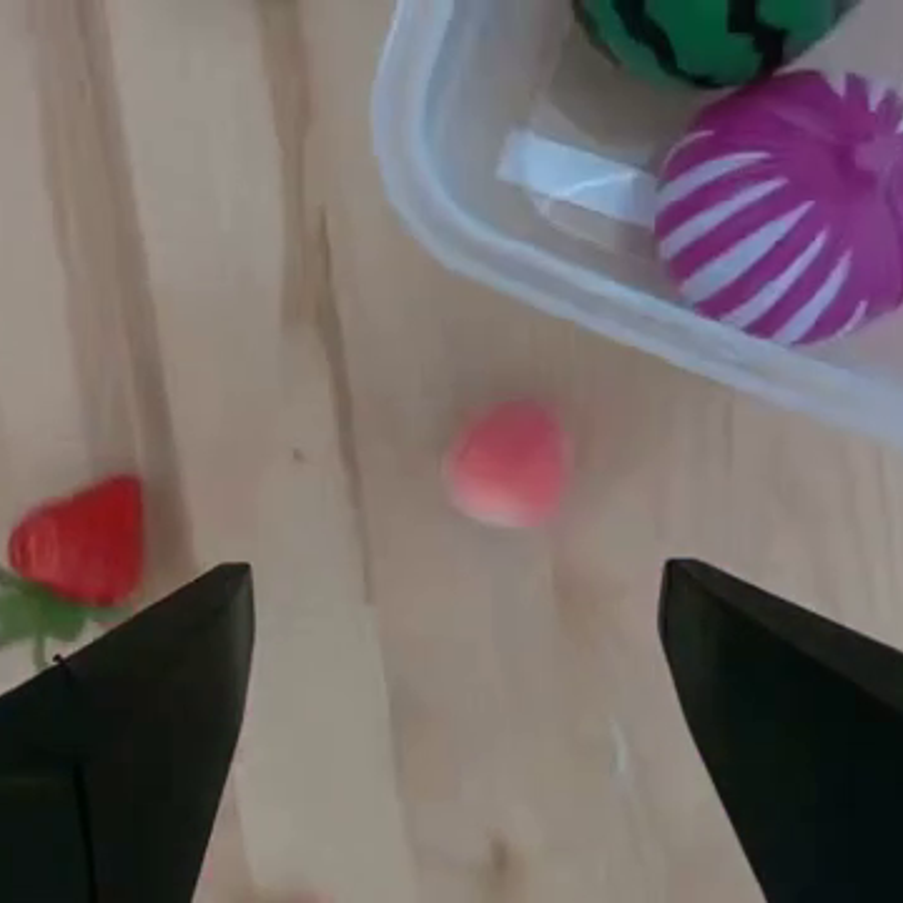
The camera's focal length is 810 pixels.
Q1. Does the strawberry located at [76, 548] fall inside a 20 cm radius around the gripper's fingertips? (Y/N)
A1. Y

Q2. Hey, the place where the strawberry located at [76, 548] is: how would the purple striped ball located at [806, 189] have to move to get there, in the camera's left/right, up/down and forward/back? Report lengths in cm.
A2. left: 15.3; down: 7.2; forward: 4.6

Q3. Does the distance from the fingertips to the green striped ball located at [688, 41], in a straight line, come to at most 20 cm? (Y/N)
A3. Y

